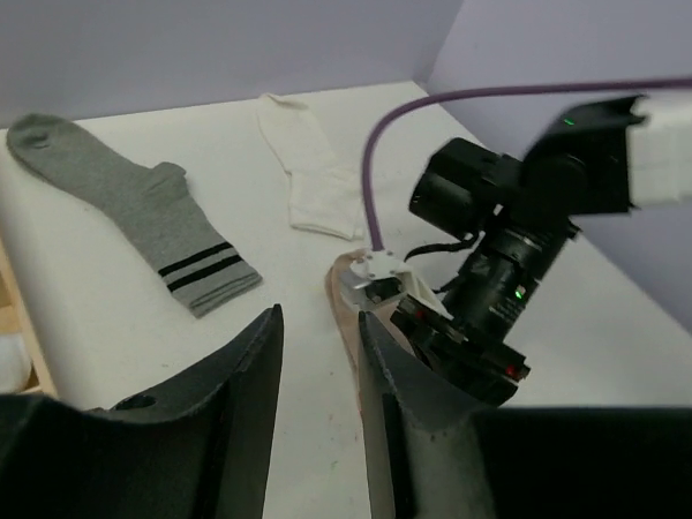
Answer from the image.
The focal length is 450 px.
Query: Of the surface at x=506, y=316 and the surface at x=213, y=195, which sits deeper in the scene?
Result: surface at x=213, y=195
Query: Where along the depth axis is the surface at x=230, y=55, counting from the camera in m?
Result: 0.586
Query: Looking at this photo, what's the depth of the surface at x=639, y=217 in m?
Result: 0.650
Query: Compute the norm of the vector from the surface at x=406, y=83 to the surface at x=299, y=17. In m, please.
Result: 0.283
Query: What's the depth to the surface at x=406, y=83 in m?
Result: 0.828
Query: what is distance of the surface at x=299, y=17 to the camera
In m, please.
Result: 0.604
